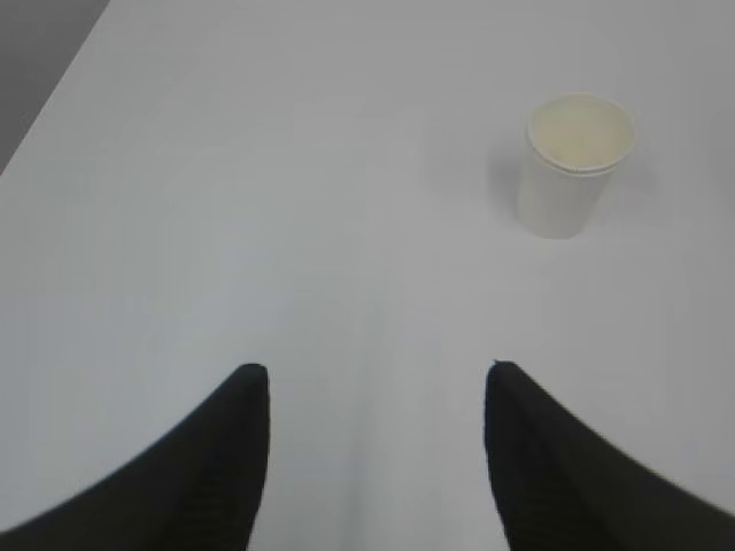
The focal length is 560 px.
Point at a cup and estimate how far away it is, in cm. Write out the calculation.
Pixel: (580, 134)
Opposite edges: (524, 224), (602, 98)
Size in pixels = sqrt((602 - 524)^2 + (224 - 98)^2) = 148 px
Physical size ≈ 10.2 cm
Distance = focal length * physical size / size in pixels = 560 * 10.2 / 148 = 38.6 cm
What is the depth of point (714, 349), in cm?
37.3
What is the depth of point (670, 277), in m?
0.407
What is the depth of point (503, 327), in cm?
38.9
